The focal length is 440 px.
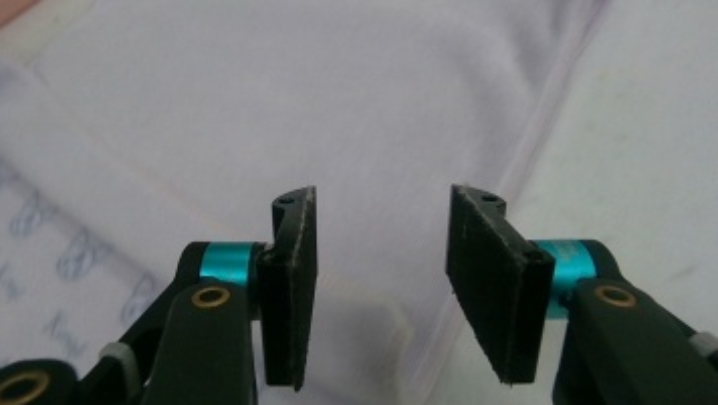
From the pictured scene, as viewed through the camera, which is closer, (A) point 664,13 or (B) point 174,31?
(A) point 664,13

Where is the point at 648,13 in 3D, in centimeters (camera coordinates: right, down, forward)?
(13.2, -8.7, 20.7)

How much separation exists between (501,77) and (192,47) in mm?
198

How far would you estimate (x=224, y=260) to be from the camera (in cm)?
7.9

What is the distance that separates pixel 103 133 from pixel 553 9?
0.255 meters

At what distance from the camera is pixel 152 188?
8.42 inches

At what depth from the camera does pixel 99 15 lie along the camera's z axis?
1.153ft

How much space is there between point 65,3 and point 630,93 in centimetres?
45.0

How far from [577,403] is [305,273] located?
0.165 ft

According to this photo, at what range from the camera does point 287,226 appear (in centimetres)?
8.5

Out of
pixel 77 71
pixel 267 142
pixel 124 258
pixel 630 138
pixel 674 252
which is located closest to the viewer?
pixel 674 252

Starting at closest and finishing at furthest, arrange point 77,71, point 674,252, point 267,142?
point 674,252 < point 267,142 < point 77,71

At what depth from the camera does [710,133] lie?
0.164 metres

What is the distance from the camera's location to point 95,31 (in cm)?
33.5

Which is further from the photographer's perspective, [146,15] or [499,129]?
[146,15]

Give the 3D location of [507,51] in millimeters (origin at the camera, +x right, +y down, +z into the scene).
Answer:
(70, -72, 212)

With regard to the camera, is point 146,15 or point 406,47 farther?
point 146,15

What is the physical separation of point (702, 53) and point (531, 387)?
0.157m

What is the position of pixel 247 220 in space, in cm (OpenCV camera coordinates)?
(-4.9, 0.8, 18.8)

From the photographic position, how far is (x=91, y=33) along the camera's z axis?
0.335m

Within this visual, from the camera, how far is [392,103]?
8.25 inches

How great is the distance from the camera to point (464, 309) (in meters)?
0.097

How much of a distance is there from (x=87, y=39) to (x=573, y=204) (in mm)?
358
